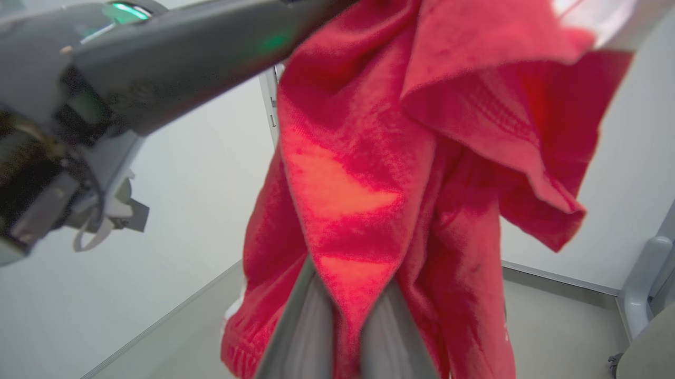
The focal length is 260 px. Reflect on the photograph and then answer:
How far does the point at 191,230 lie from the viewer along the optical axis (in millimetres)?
636

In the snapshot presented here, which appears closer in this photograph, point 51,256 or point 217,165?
point 51,256

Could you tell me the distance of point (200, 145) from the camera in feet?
2.016

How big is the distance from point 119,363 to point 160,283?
0.210 m

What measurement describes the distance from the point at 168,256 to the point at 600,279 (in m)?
1.006

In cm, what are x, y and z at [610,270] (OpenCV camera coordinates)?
(61.3, 18.2, 55.3)

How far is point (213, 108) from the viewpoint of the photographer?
0.627m

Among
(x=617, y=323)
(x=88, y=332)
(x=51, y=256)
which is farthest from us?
(x=617, y=323)

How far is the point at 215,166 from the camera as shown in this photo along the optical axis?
65.7 cm

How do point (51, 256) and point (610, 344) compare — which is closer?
point (51, 256)

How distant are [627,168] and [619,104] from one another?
0.127 metres

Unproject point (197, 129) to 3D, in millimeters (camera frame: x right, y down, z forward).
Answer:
(-329, -142, 601)

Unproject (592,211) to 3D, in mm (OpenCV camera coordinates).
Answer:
(544, 47, 531)

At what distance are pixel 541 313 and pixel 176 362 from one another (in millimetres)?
892

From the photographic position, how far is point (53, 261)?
0.425 meters

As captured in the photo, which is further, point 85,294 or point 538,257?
point 538,257

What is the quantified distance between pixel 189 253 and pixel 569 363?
88.1 centimetres

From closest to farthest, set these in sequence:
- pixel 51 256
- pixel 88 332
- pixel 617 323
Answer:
pixel 51 256 → pixel 88 332 → pixel 617 323

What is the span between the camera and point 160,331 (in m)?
0.681

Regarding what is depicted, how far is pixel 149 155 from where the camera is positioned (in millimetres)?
527

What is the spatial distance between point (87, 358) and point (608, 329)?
1.126 metres

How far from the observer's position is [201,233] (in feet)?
2.161

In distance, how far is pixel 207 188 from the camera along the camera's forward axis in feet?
2.137
